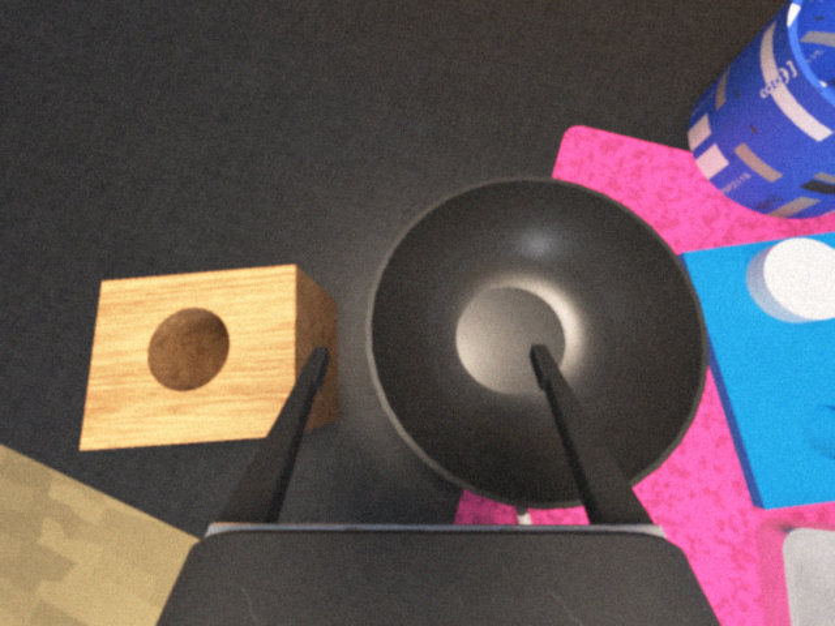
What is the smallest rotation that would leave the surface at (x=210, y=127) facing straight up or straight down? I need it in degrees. 0
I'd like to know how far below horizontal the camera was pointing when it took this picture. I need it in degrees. 77
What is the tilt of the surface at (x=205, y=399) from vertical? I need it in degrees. 90
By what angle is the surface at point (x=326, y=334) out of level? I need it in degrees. 90
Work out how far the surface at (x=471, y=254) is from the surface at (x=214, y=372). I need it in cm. 17.6
